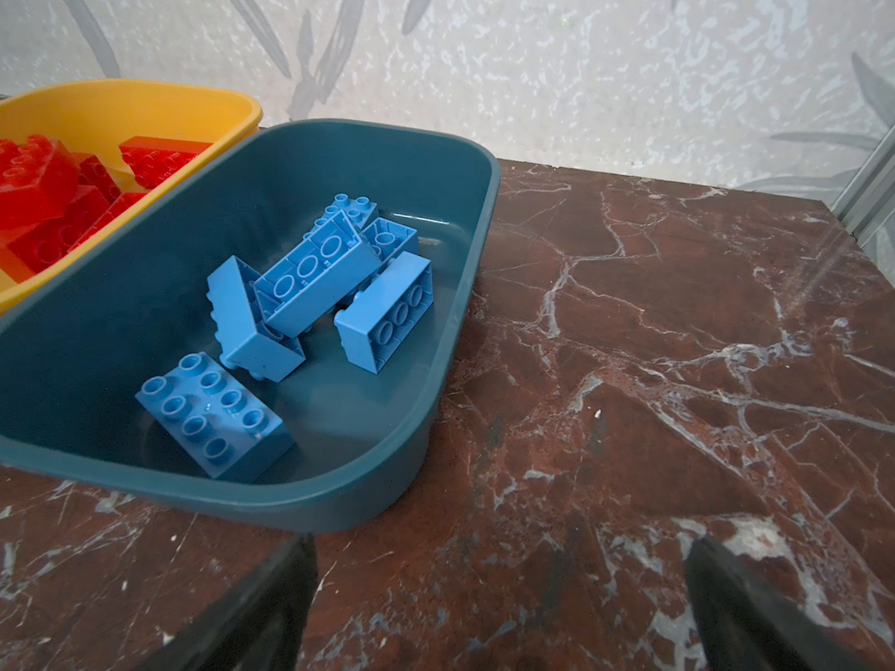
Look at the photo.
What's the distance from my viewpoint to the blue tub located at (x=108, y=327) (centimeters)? 16.9 centimeters.
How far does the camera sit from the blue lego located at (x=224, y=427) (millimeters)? 167 millimeters.
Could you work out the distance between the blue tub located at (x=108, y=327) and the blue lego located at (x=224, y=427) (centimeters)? 6.8 centimeters.
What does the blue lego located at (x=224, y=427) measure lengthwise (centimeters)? 6.6 centimeters.
